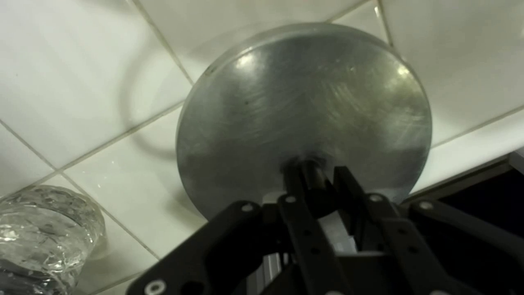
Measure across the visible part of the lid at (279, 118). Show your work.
Physical span ≈ 13.5 cm
Edge pixels: (176, 128), (429, 105)
Apparent span = √((429 − 176)² + (128 − 105)²) = 254 px
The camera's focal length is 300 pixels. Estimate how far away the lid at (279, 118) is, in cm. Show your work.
Distance from the camera = focal length × physical span ÷ apparent span = 300 × 13.5 ÷ 254 = 15.9 cm
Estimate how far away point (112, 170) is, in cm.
20.5
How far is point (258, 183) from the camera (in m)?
0.180
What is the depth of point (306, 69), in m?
0.147
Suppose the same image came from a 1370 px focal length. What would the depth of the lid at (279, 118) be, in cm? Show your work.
Distance from the camera = focal length × physical span ÷ apparent span = 1370 × 13.5 ÷ 254 = 72.8 cm
